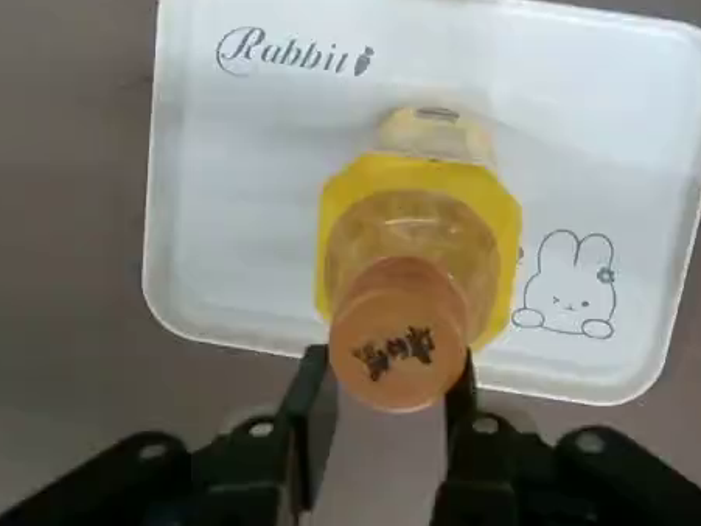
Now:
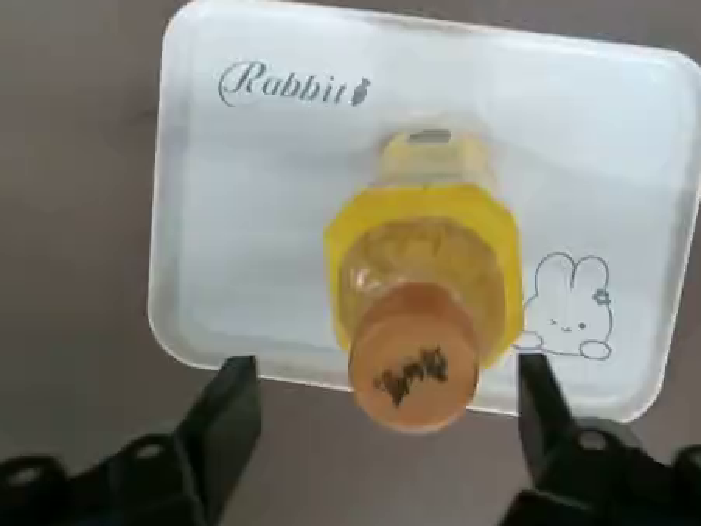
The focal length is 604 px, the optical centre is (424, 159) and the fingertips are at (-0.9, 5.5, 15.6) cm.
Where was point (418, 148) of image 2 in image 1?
[418, 124]
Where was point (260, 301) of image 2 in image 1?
[257, 275]
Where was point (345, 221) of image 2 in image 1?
[336, 192]
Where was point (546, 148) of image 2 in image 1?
[552, 126]
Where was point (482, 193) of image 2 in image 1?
[482, 170]
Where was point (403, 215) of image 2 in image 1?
[395, 187]
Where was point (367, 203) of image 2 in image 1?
[359, 173]
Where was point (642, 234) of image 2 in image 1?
[647, 216]
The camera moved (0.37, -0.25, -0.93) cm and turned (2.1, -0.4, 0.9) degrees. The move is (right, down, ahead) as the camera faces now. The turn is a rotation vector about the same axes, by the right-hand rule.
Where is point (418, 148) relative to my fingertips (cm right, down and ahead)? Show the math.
In image 1: (418, 124)
Lens distortion: small
Corrected for the turn = (418, 124) rotated by (-2.1, 0.4, -0.9) degrees = (422, 146)
Shift in x = 422 - 418 = 4 px, too small to triangulate
Estimated depth ≈ 31.0 cm
Right of the camera = (x - centre x) × depth / focal length = (418 - 424) × 31.0 / 604 = -0.3 cm
Down from the camera = (y - centre y) × depth / focal length = (148 - 159) × 31.0 / 604 = -0.6 cm
Offset = (right, down, depth) - fingertips = (-0.3, -0.6, 31.0) - (-0.9, 5.5, 15.6) = (0.6, -6.1, 15.4) cm
Between the fingers? no
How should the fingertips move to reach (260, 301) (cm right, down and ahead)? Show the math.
In image 1: (257, 275)
Lens distortion: small
Corrected for the turn = (257, 275) rotated by (-2.1, 0.4, -0.9) degrees = (262, 300)
Shift in x = 262 - 260 = 2 px, too small to triangulate
Estimated depth ≈ 36.2 cm
Right of the camera = (x - centre x) × depth / focal length = (260 - 424) × 36.2 / 604 = -9.8 cm
Down from the camera = (y - centre y) × depth / focal length = (301 - 159) × 36.2 / 604 = 8.5 cm
Offset = (right, down, depth) - fingertips = (-9.8, 8.5, 36.2) - (-0.9, 5.5, 15.6) = (-8.9, 3.0, 20.6) cm
Between the fingers? no
